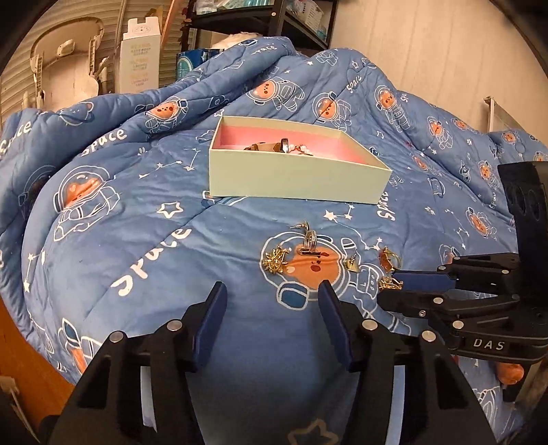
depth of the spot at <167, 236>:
14.4cm
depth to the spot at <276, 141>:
31.9cm
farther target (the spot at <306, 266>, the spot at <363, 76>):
The spot at <363, 76>
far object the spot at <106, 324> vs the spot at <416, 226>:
The spot at <416, 226>
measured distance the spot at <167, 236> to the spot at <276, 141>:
24.4cm
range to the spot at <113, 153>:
20.2cm
